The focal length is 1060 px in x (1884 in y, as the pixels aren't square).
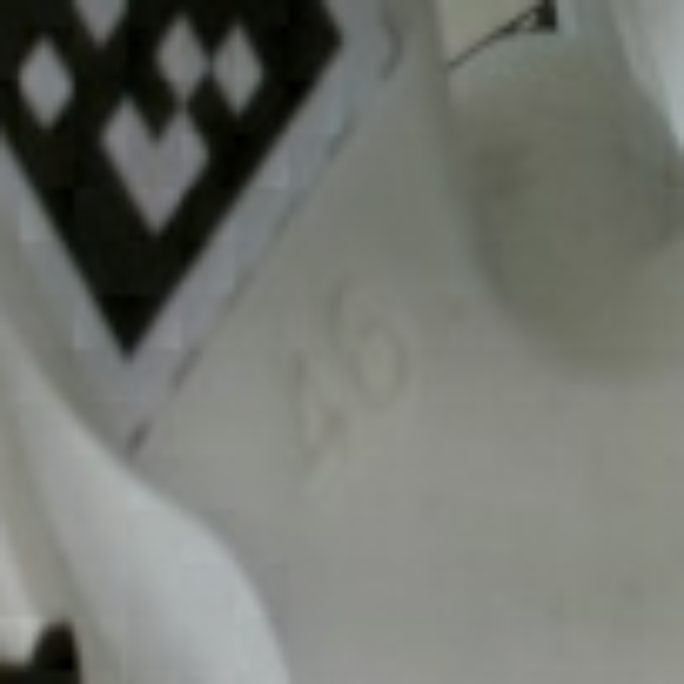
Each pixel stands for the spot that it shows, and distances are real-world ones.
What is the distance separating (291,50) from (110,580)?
0.482 ft

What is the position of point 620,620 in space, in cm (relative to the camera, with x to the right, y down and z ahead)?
(1.9, 1.1, 7.1)

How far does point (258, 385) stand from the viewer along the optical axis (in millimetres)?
71

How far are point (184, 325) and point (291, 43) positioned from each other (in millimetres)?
13

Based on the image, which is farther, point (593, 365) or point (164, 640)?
point (164, 640)

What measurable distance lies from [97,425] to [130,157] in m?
0.011

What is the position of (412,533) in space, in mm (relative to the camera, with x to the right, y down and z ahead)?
(5, 7, 72)

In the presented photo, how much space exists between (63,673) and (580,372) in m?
0.039

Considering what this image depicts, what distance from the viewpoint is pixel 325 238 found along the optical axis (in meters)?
0.068

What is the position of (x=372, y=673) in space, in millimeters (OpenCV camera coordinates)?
(2, 13, 74)

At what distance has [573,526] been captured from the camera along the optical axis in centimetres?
7.0

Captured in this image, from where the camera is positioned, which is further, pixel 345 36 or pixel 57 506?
pixel 57 506

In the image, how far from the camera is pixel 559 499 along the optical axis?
0.230 ft

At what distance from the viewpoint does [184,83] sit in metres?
0.067

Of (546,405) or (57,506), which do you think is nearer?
(546,405)

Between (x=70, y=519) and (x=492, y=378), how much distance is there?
0.146m

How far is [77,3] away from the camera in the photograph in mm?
67

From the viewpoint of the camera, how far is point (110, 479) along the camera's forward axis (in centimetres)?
19.9

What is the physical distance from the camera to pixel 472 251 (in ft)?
0.222

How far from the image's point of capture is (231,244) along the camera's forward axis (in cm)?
6.9
